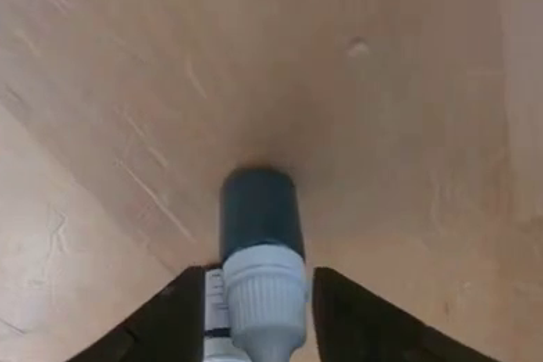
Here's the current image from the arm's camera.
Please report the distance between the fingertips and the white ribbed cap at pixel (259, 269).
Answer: 18 mm
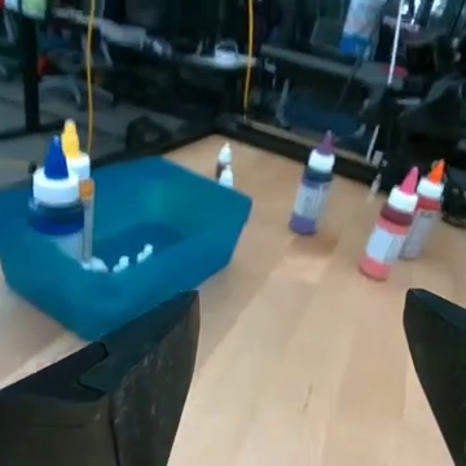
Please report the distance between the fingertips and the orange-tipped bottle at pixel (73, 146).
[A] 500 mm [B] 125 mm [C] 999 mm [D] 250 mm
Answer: [D] 250 mm
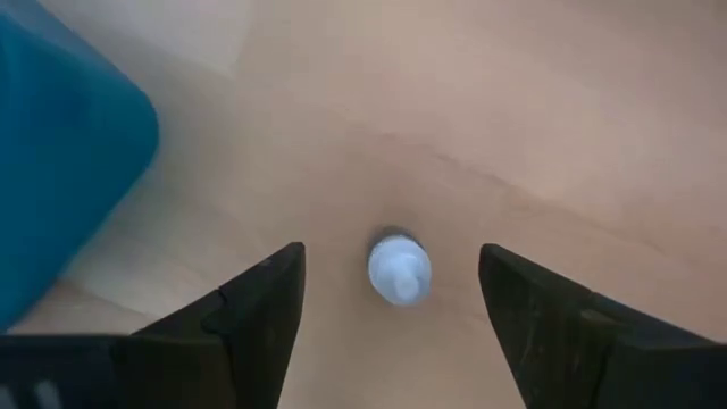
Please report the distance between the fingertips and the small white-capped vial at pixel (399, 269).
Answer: 1 mm
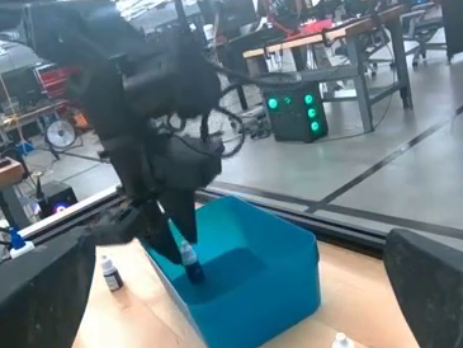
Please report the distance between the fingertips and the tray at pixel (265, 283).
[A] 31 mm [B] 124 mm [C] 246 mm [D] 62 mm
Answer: [C] 246 mm
